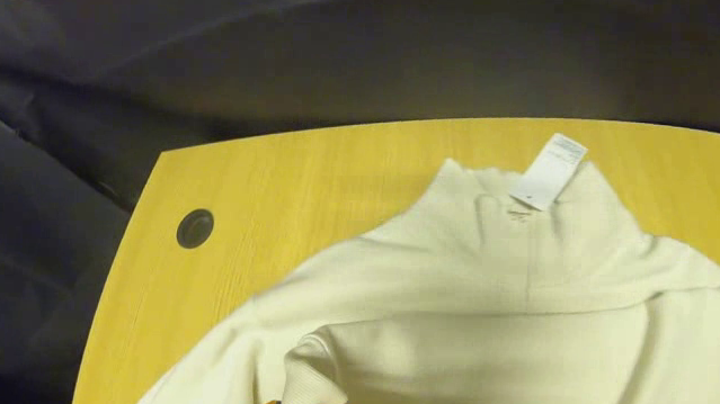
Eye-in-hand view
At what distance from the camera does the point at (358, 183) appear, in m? 0.380
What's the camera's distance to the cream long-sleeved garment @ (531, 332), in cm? 24.0
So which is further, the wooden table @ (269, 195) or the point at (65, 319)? point at (65, 319)
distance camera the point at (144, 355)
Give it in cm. 32.4
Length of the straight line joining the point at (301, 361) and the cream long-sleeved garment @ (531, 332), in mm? 190
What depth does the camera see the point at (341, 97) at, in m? 0.390
